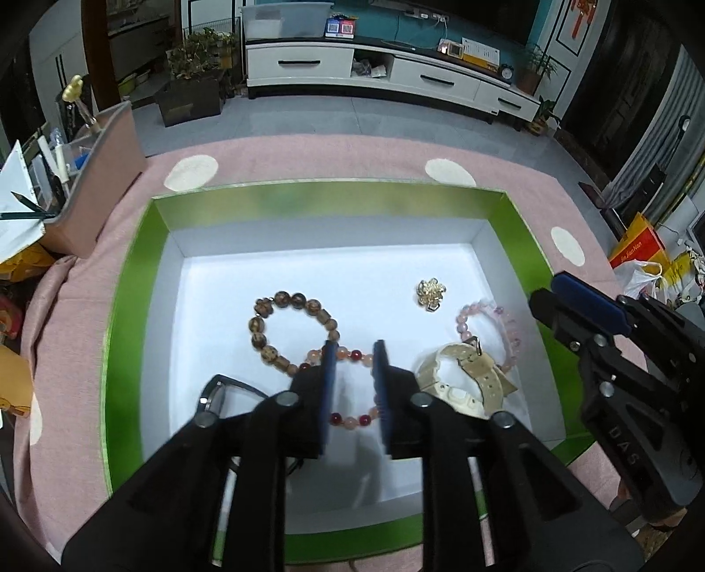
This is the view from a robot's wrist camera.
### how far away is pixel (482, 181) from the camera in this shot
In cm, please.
Approximately 32.7 cm

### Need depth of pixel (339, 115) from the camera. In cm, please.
Approximately 127.6 cm

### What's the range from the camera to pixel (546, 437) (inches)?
Approximately 5.7 in

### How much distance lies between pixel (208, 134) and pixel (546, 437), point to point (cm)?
Approximately 154.0 cm

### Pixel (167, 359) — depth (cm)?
Approximately 15.4 cm

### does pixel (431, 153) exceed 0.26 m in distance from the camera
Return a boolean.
True

